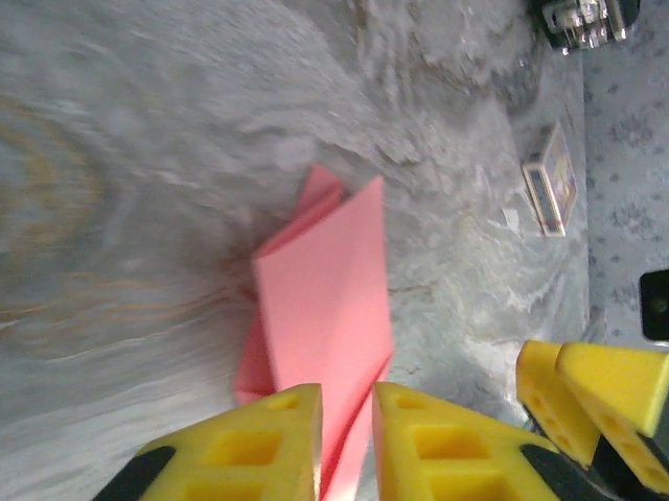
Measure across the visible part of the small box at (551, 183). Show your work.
Real size ≈ 10.0 cm
Edges: (538, 132), (565, 235)
Apparent size = √((565 - 538)² + (235 - 132)²) = 106 px
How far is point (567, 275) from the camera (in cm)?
46.2
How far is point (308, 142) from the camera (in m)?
0.18
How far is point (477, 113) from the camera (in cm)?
29.0
